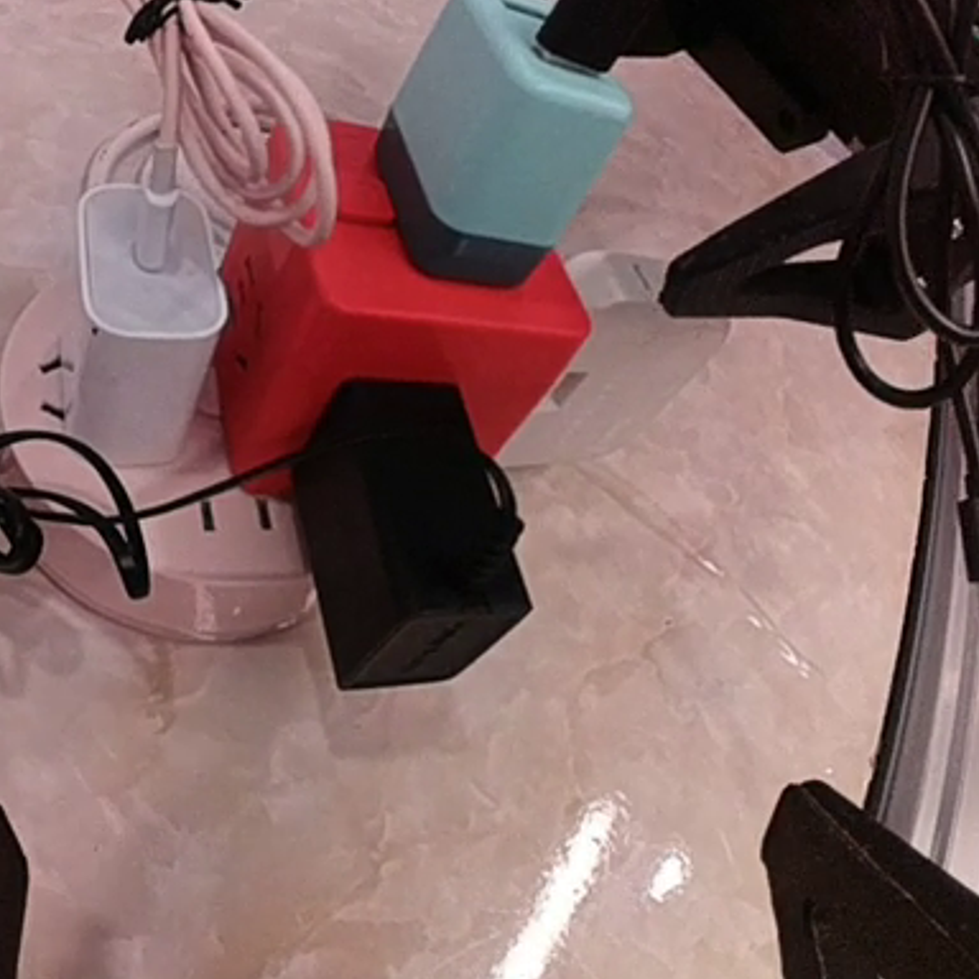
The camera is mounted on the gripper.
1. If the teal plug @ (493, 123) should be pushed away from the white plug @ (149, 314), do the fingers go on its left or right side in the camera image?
left
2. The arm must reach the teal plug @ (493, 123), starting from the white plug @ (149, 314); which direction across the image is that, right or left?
right
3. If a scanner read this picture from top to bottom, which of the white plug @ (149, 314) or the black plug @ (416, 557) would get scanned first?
the white plug
